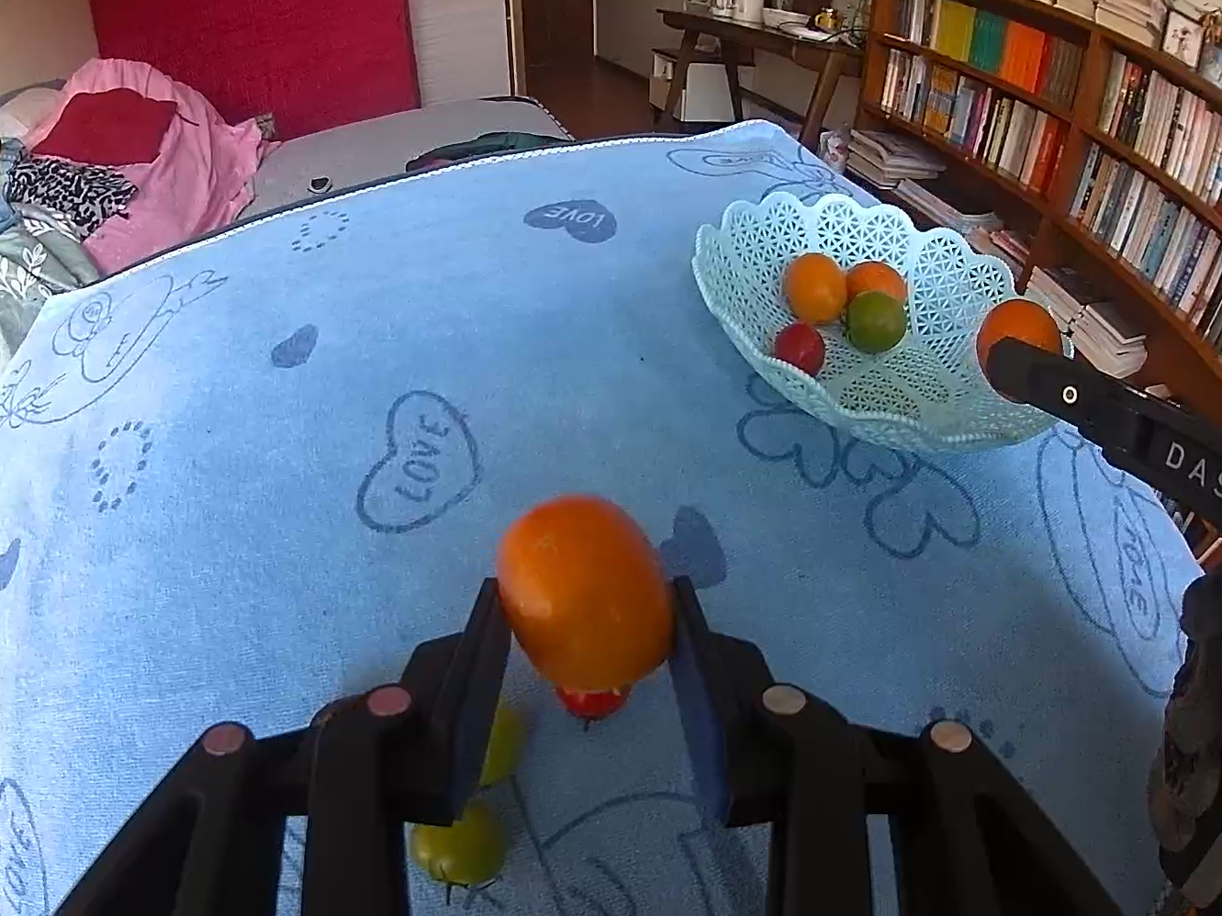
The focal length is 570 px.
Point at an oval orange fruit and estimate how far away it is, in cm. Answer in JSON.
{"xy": [564, 548], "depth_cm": 10.1}
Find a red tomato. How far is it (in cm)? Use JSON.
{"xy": [798, 348], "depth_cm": 26.4}
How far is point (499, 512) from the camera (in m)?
0.234
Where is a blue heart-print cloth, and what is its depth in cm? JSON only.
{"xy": [315, 485], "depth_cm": 24.0}
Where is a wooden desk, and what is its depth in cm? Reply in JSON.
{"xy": [767, 40], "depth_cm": 146.1}
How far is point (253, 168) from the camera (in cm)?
153.9
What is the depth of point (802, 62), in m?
1.368
